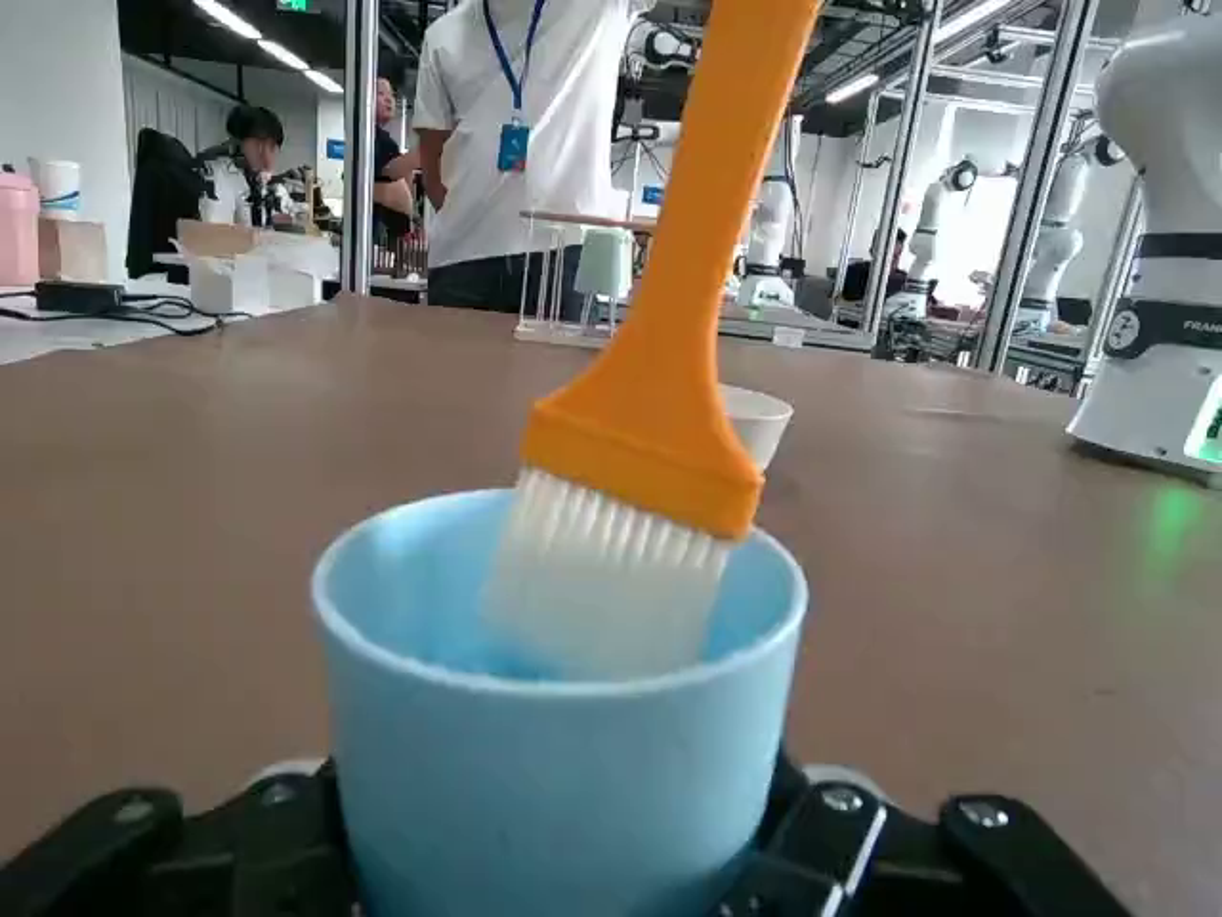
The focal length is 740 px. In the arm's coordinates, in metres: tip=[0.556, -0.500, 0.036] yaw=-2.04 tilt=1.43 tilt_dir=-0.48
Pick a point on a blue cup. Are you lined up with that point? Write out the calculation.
Blue cup: at (556, 744)
Going straight down, the gripper lands at: (559, 864)
Error right in the picture ≈ 0.000 m
Error up in the picture ≈ -0.072 m (measured parallel to the ground, though from here the point appears above the landing spot)
Picture right, in the arm's axes = (cos(yaw), sin(yaw)) = (cos(-2.04), sin(-2.04)) = (-0.452, -0.892)
Picture up, in the arm's axes = (-sin(yaw), cos(yaw)) = (0.892, -0.452)
Move = error right × picture right + error up × picture up = 0.000 × (-0.452, -0.892) + (-0.072) × (0.892, -0.452) = (-0.064, 0.033) m
New position = tip + move = (0.556, -0.500) + (-0.064, 0.033) = (0.492, -0.467) m
Distance to move = √((-0.064)² + 0.033²) = 0.072 m
Lined up (within 0.02 m)? 0.072 ≥ 0.02, so no
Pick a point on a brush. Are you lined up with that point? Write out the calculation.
Brush: at (661, 342)
Going straight down, the gripper lands at: (559, 864)
Error right in the picture ≈ 0.008 m
Error up in the picture ≈ -0.026 m (measured parallel to the ground, though from here the point appears above the landing spot)
Picture right, in the arm's axes = (cos(yaw), sin(yaw)) = (cos(-2.04), sin(-2.04)) = (-0.452, -0.892)
Picture up, in the arm's axes = (-sin(yaw), cos(yaw)) = (0.892, -0.452)
Move = error right × picture right + error up × picture up = 0.008 × (-0.452, -0.892) + (-0.026) × (0.892, -0.452) = (-0.027, 0.005) m
New position = tip + move = (0.556, -0.500) + (-0.027, 0.005) = (0.529, -0.495) m
Distance to move = √((-0.027)² + 0.005²) = 0.027 m
Lined up (within 0.02 m)? 0.027 ≥ 0.02, so no
